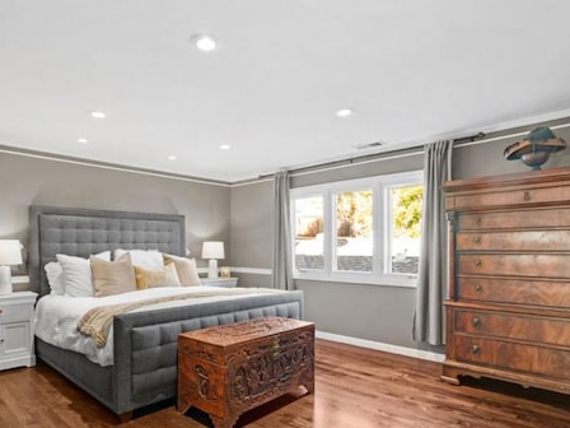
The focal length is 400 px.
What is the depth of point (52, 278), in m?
4.279
